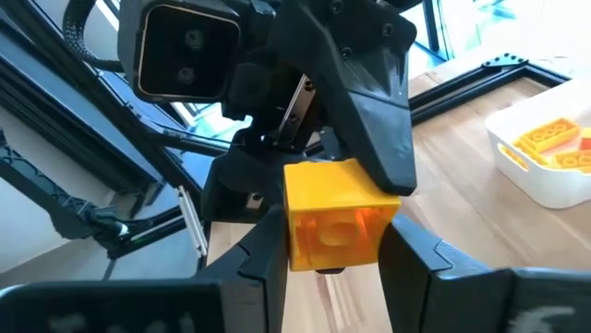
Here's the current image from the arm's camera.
object width the yellow block near <342, 212> (m) = 0.032
the yellow block near <342, 212> depth (from camera) (m) = 0.087
